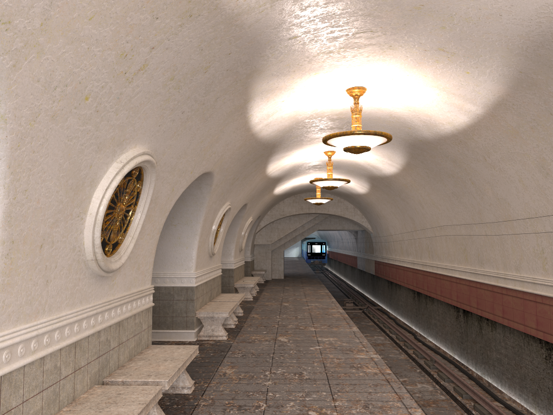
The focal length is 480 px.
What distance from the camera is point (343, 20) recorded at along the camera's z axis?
15.6ft

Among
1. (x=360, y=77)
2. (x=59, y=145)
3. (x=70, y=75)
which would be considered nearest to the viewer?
(x=70, y=75)

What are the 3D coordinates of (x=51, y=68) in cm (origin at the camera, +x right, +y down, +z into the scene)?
(-123, -76, 262)

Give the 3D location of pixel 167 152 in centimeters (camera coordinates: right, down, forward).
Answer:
(-116, -59, 507)

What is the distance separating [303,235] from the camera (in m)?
23.7

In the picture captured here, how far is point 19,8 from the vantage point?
2180 millimetres

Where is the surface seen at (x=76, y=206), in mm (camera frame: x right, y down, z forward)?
(-1513, -6, 3623)

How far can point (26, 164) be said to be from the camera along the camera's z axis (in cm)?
282

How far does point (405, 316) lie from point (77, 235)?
14442mm

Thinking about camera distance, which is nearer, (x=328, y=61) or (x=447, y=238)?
(x=328, y=61)

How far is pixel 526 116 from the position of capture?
5861mm

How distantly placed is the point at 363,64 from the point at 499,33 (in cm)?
172

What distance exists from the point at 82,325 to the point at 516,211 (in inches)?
262

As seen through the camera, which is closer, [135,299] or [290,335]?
[135,299]

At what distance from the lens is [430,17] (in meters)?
4.73

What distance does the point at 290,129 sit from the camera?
865 centimetres

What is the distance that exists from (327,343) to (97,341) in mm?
4921

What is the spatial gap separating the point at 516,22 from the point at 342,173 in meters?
10.8

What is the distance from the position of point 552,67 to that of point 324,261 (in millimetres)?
44022

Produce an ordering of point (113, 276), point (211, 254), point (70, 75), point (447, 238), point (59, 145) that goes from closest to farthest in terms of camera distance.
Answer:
1. point (70, 75)
2. point (59, 145)
3. point (113, 276)
4. point (211, 254)
5. point (447, 238)

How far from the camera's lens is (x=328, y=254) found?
49.4 metres

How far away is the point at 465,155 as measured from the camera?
8.12m

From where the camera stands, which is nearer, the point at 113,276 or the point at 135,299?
the point at 113,276
